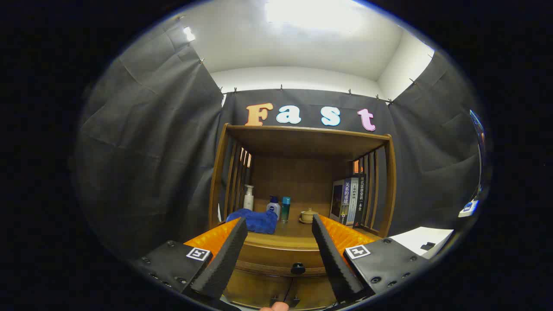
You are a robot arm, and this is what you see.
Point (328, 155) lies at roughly 65.1 centimeters from the camera.
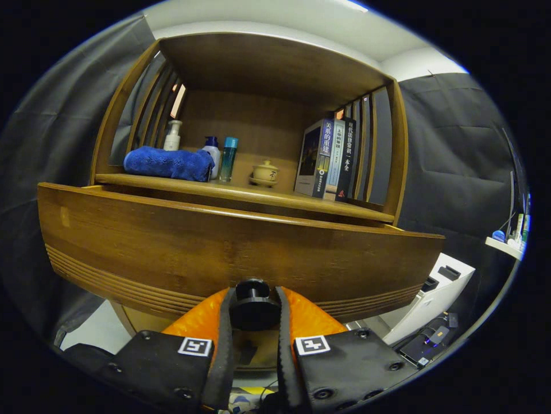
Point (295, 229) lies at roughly 13.8 centimeters from the camera.
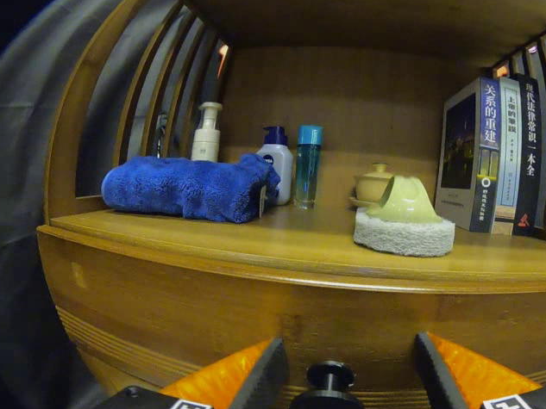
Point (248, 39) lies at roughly 50.5 centimeters from the camera.
